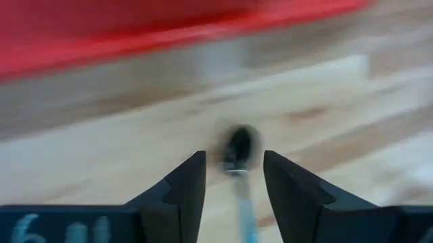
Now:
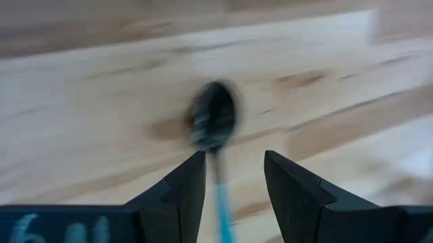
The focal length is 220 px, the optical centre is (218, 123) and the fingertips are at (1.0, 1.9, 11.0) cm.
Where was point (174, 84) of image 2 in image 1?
[206, 125]
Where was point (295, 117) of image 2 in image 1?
[303, 142]
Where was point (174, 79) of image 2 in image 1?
[206, 122]
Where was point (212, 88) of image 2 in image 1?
[236, 127]
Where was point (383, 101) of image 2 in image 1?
[383, 122]
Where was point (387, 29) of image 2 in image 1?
[380, 67]
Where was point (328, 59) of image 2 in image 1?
[327, 95]
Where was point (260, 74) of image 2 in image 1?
[272, 112]
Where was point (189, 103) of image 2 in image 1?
[219, 139]
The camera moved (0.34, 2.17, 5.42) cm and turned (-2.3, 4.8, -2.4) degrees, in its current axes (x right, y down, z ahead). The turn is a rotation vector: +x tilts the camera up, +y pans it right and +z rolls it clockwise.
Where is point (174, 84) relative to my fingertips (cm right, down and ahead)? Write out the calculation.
Same point in image 1: (206, 125)
Lens distortion: small
Without the rotation = (206, 125) rotated by (2.3, -4.8, 2.4) degrees = (187, 115)
Parallax in y = 115 - 84 = 31 px
Pixels from centre = 115 - 123 = -8 px
Depth = (focal length * move down - pixels from centre * move ahead) / parallax = (220 * 2.17 - (-8) * 5.42) / 31 = (477.4 - (-43.36)) / 31 = 520.76 / 31 = 16.8 cm
Right of the camera = (x - centre x) * depth / focal length = (174 - 218) * 16.8 / 220 = -3.4 cm
Down from the camera = (y - centre y) * depth / focal length = (84 - 123) * 16.8 / 220 = -3.0 cm
From the fingertips = (right, down, depth) - fingertips = (-3.4, -3.0, 16.8) - (1.0, 1.9, 11.0) = (-4.4, -4.9, 5.8) cm
Is that point where the fingertips would close? no
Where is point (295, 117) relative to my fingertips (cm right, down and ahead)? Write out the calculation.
Same point in image 1: (303, 142)
Lens distortion: small
Without the rotation = (303, 142) rotated by (2.3, -4.8, 2.4) degrees = (282, 136)
Parallax in y = 136 - 117 = 19 px
Pixels from centre = 136 - 123 = 13 px
Depth = (focal length * move down - pixels from centre * move ahead) / parallax = (220 * 2.17 - 13 * 5.42) / 19 = (477.4 - 70.46) / 19 = 406.94 / 19 = 21.4 cm
Right of the camera = (x - centre x) * depth / focal length = (295 - 218) * 21.4 / 220 = 7.5 cm
Down from the camera = (y - centre y) * depth / focal length = (117 - 123) * 21.4 / 220 = -0.6 cm
From the fingertips = (right, down, depth) - fingertips = (7.5, -0.6, 21.4) - (1.0, 1.9, 11.0) = (6.5, -2.5, 10.4) cm
Is that point where the fingertips would close? no
